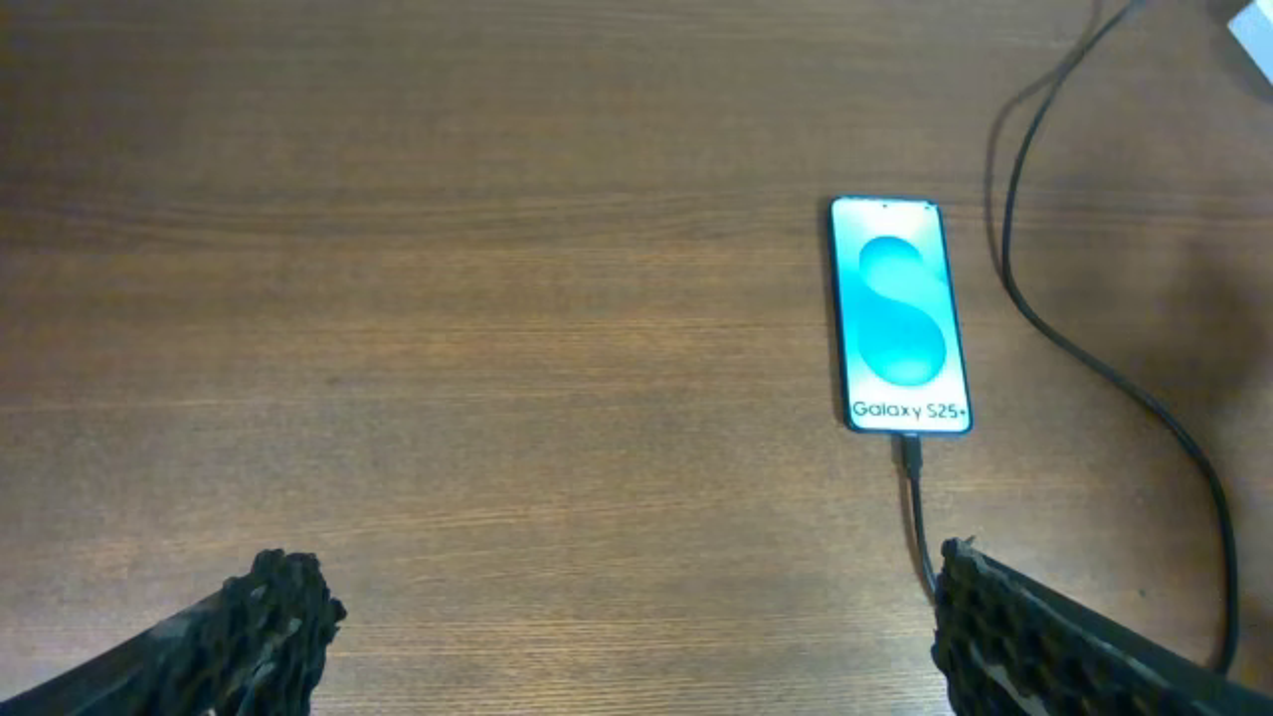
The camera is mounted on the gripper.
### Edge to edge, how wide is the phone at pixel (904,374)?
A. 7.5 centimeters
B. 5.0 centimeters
A

